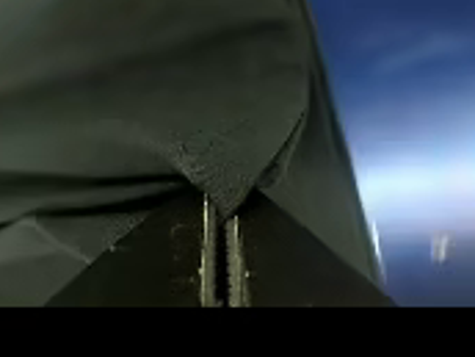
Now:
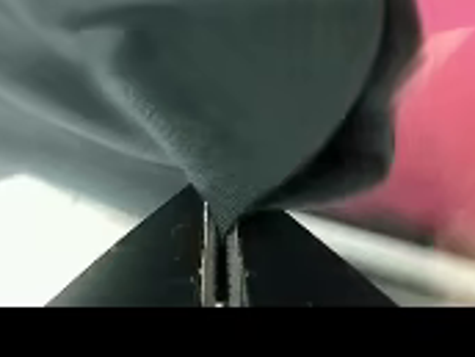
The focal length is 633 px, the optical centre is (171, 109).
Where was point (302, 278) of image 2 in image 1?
on the gripper
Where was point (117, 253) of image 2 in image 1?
on the gripper
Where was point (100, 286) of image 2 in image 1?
on the gripper
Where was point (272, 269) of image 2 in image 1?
on the gripper
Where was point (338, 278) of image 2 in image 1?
on the gripper
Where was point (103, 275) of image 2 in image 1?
on the gripper
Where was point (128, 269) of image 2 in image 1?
on the gripper
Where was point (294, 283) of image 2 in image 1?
on the gripper
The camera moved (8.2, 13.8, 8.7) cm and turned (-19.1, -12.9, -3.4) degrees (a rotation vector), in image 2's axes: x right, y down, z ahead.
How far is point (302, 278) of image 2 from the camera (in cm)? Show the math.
Same point in image 1: it moves with the camera, so can't triangulate
Estimated depth ≈ 11.1 cm
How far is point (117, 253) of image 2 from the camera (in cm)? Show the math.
Same point in image 1: it moves with the camera, so can't triangulate
Estimated depth ≈ 12.1 cm
